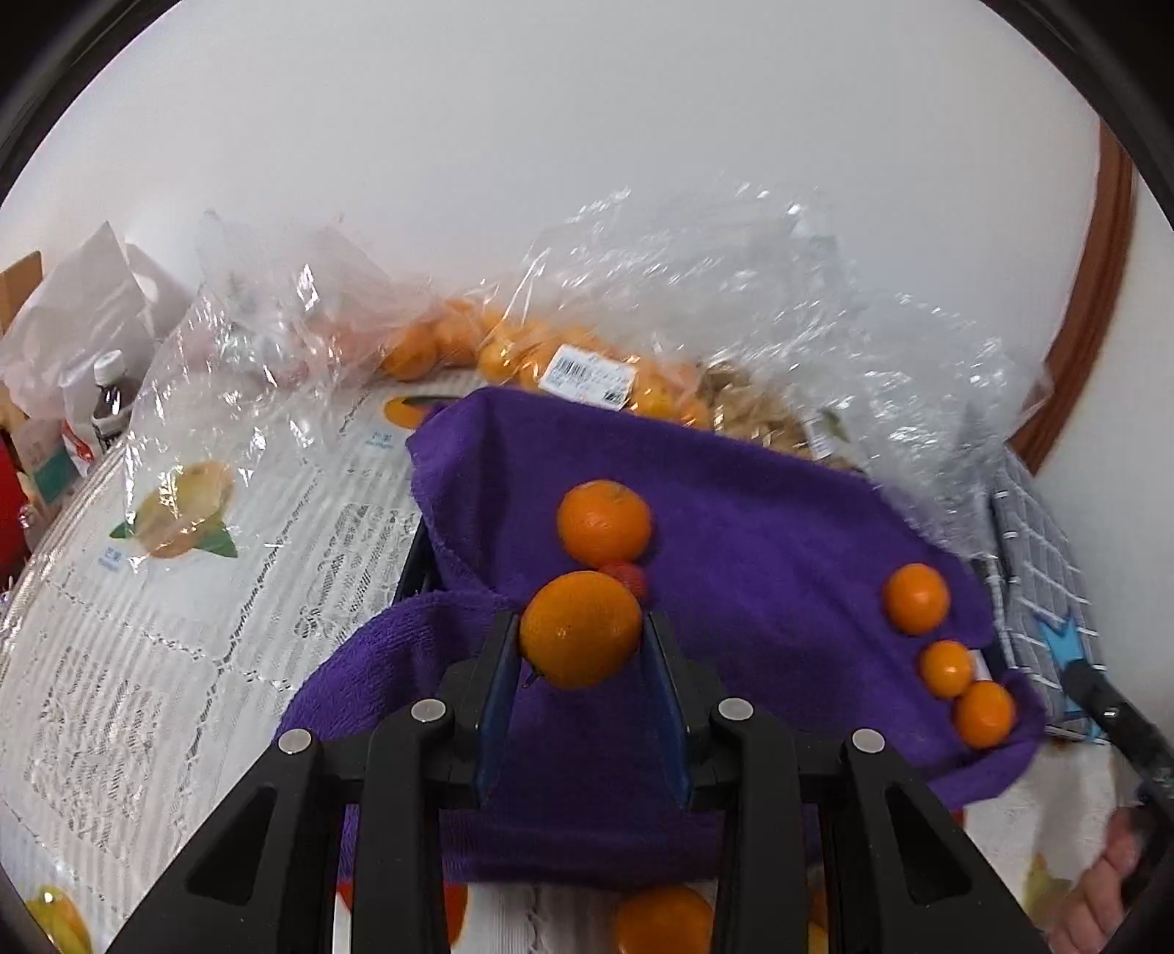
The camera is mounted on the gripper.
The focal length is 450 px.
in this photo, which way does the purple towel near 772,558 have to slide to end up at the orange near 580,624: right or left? Left.
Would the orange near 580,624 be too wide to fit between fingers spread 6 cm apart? No.
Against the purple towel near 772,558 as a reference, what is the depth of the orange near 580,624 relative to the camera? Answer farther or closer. Closer.
